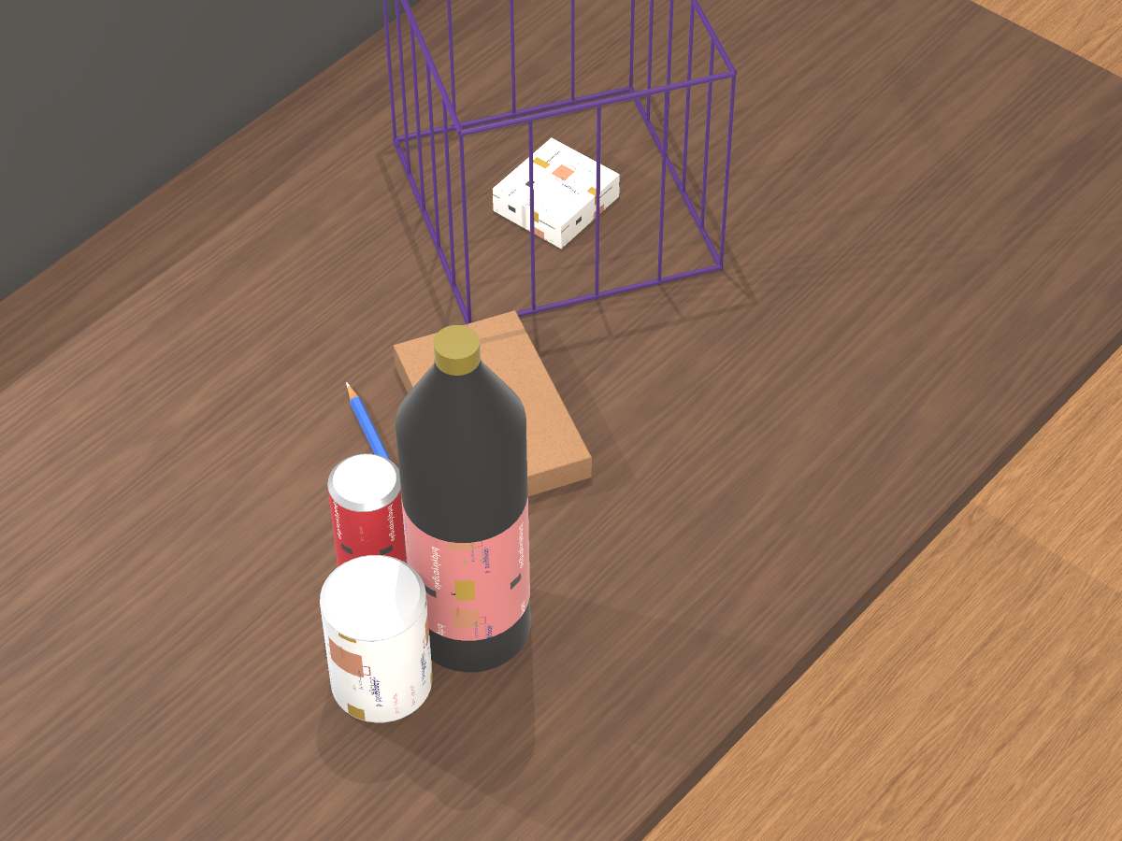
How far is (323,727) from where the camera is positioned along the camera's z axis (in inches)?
68.19

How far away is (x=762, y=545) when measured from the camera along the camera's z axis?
1838mm

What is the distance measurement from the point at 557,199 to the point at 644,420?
0.235 m

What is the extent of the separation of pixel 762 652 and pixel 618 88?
0.630 metres

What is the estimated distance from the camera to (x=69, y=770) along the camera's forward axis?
1709 mm

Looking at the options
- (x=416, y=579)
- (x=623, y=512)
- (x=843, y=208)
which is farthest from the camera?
(x=843, y=208)

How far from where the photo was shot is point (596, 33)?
222.8cm

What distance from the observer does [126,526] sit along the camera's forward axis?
1852mm

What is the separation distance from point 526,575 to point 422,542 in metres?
0.099

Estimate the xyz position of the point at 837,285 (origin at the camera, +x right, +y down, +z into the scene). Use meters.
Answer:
(0.232, -0.113, 2.017)

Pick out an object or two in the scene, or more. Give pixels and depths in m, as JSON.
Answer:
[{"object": "bottle", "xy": [467, 505], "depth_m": 1.613}, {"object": "can", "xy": [377, 637], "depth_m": 1.652}]

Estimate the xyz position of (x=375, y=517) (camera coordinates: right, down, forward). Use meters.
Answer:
(-0.131, 0.069, 1.702)

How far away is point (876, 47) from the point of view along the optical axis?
2.214 metres

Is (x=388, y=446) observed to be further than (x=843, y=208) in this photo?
No

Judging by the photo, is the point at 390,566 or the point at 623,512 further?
the point at 623,512

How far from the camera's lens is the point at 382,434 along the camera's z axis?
1911 mm

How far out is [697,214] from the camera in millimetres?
2065

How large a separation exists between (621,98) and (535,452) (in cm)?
28.1
